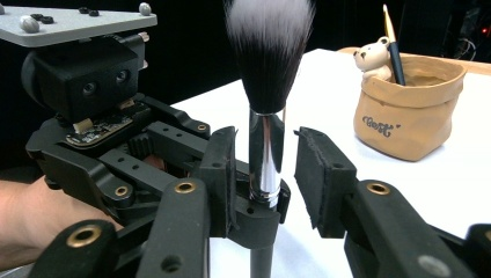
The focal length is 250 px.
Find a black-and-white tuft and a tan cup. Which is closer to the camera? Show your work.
Black-and-white tuft: at (268, 23), depth ≈ 5.7 cm
Tan cup: at (403, 114), depth ≈ 21.4 cm
Comparison: 5.7 < 21.4
Closer to the camera: black-and-white tuft
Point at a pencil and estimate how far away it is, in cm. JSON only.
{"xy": [396, 61], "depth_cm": 24.3}
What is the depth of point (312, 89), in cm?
40.9
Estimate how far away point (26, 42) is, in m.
0.09
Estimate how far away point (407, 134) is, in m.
0.22
